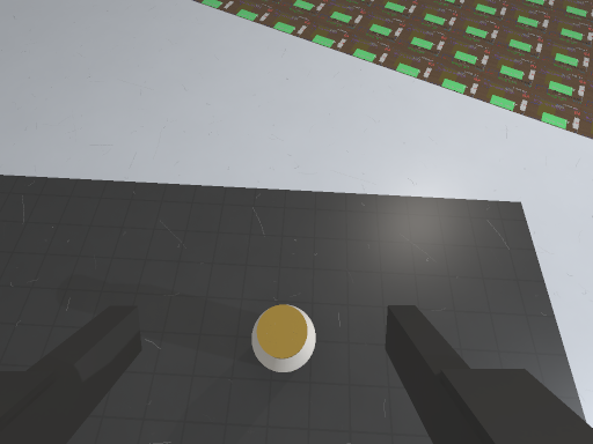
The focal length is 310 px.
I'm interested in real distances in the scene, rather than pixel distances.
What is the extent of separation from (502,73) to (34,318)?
5.726ft

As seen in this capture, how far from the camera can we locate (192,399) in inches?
11.05

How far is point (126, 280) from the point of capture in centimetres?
32.7

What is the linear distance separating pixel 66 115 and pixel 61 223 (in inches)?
6.80

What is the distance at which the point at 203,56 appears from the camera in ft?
1.581

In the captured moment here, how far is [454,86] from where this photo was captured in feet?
4.361

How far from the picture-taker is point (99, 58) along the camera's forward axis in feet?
1.562

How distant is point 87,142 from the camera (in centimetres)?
40.6

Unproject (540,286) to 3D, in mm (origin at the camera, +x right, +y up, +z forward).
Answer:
(259, -68, 330)

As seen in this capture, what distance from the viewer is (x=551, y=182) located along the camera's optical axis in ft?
1.280

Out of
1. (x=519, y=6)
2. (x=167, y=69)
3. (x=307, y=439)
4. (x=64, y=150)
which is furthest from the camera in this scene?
(x=519, y=6)

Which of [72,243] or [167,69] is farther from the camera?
[167,69]

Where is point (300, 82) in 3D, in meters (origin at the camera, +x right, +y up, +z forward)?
(0.006, 0.207, 0.460)

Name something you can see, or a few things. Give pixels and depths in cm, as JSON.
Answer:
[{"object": "bottle", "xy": [283, 338], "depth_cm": 18.1}]

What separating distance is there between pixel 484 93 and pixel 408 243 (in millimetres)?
1306

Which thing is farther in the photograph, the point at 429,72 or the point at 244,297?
the point at 429,72

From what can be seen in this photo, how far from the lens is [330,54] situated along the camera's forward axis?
487 millimetres

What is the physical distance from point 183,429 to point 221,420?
0.033 meters
